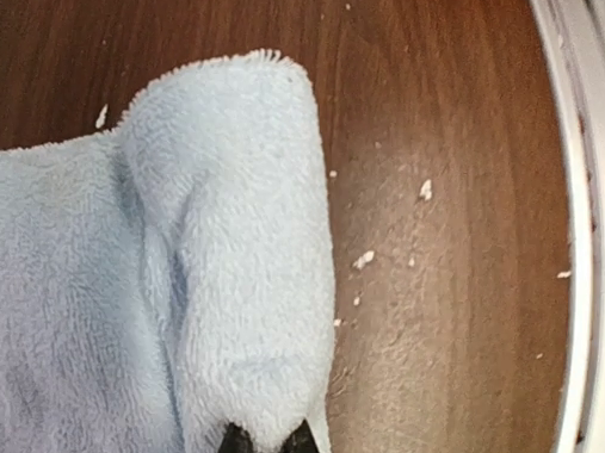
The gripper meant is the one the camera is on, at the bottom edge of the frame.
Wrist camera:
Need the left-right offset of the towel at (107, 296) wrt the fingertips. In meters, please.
Left: 0.05 meters
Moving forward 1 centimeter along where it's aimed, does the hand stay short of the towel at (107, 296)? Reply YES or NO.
YES
